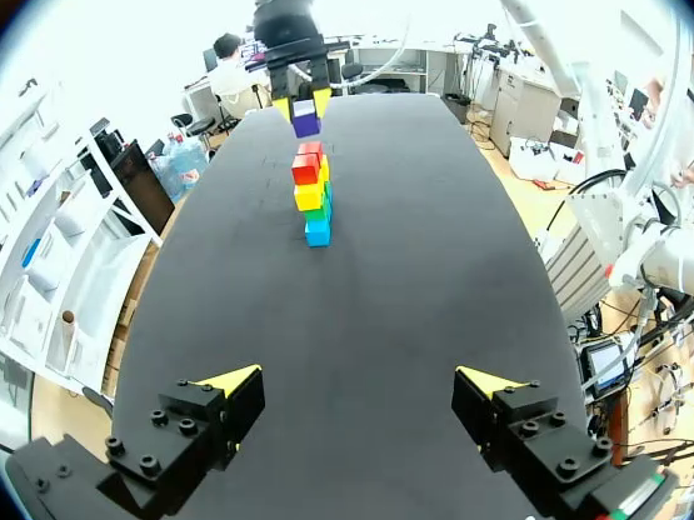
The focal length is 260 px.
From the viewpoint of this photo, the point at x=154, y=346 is 308 millimeters away.
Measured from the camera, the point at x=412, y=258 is 359 millimeters away.
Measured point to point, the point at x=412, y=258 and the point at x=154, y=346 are 412 millimeters apart.
